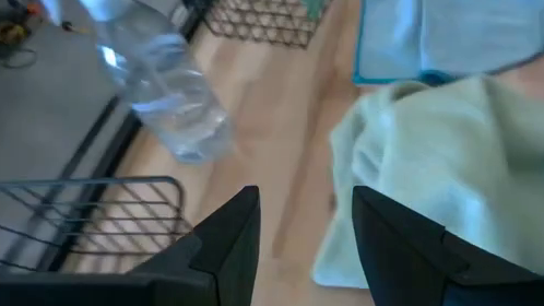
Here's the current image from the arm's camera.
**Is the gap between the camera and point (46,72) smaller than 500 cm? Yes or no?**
Yes.

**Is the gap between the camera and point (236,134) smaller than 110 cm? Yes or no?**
Yes.

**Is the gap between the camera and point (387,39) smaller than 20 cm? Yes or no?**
No.

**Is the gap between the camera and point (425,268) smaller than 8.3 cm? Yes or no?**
Yes.

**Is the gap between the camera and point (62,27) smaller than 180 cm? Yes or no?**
No.

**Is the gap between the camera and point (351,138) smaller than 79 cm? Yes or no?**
Yes.

